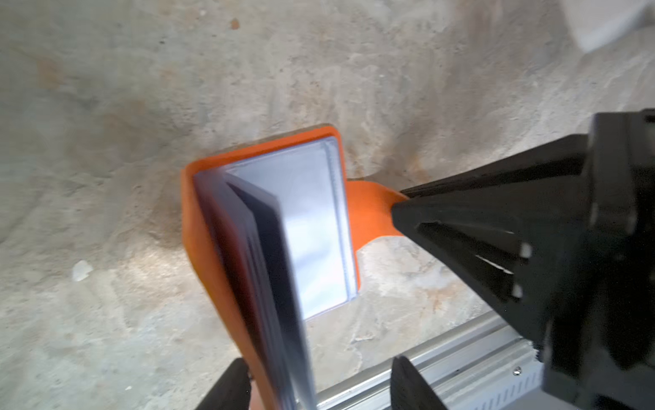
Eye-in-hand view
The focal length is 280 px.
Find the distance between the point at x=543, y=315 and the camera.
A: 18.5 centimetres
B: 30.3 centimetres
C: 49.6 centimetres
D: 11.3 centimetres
D: 11.3 centimetres
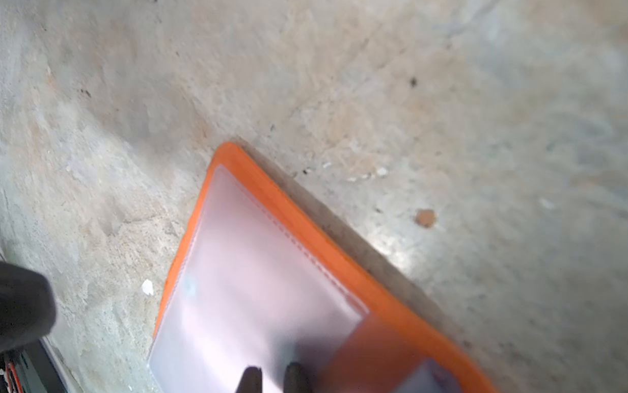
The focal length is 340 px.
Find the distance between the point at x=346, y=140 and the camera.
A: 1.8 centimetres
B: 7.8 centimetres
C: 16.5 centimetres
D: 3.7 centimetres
B: 7.8 centimetres
